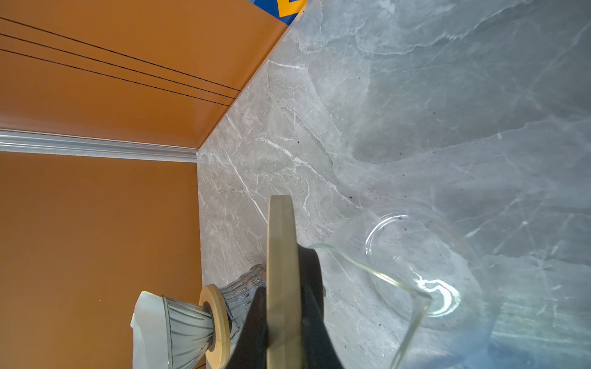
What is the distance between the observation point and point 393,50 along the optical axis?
20.3cm

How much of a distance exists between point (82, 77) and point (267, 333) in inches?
23.22

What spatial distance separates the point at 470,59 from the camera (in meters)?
0.16

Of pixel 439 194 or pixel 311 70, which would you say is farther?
pixel 311 70

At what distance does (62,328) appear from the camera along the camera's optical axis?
0.55 meters

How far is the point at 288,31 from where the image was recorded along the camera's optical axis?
344mm

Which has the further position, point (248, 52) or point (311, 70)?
point (248, 52)

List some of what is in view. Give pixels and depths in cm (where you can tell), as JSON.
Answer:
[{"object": "grey ribbed dripper", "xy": [187, 330], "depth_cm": 25.3}, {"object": "ring", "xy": [213, 306]}, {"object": "white coffee filter", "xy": [141, 319], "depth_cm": 24.0}, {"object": "glass server", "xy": [415, 271]}]

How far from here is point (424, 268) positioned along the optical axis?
0.18 metres

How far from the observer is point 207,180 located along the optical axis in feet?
2.19

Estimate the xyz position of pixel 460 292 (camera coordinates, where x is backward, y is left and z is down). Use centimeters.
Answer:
(-15.9, -13.2, 8.2)

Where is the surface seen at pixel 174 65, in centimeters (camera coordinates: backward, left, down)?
(-42.4, 23.3, -21.7)

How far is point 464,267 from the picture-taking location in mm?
158

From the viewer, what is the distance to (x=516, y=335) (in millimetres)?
136

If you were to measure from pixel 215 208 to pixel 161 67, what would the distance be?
35.1 centimetres

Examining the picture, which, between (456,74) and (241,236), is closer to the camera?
(456,74)

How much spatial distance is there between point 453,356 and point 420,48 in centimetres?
24.0

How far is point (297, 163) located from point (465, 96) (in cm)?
20.2
